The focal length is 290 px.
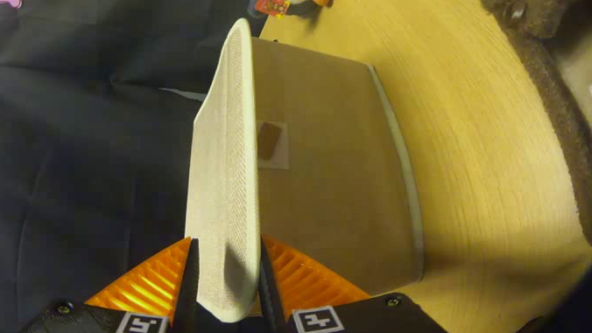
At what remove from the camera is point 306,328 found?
2.93 inches

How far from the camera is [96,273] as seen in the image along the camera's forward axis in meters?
0.616

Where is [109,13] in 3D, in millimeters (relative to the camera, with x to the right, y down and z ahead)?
(-547, -530, 616)

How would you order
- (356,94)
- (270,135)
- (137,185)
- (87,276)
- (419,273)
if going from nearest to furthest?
(270,135) → (419,273) → (356,94) → (87,276) → (137,185)

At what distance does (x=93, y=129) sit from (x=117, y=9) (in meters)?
0.461

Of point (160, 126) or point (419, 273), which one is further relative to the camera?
point (160, 126)

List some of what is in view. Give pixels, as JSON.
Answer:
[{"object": "storage box lid", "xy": [224, 167]}]

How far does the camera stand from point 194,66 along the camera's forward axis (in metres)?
0.883

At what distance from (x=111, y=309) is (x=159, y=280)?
3.1cm

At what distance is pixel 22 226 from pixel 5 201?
0.110 m

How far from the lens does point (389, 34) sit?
0.296 m

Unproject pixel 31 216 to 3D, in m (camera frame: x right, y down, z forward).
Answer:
(-0.734, 0.212, 0.562)

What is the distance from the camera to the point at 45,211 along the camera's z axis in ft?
1.945

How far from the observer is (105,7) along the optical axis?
59.3 cm

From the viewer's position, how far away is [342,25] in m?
0.376

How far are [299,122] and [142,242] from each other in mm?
724

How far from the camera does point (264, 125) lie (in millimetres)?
207

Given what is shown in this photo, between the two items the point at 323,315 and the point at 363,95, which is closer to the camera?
the point at 323,315
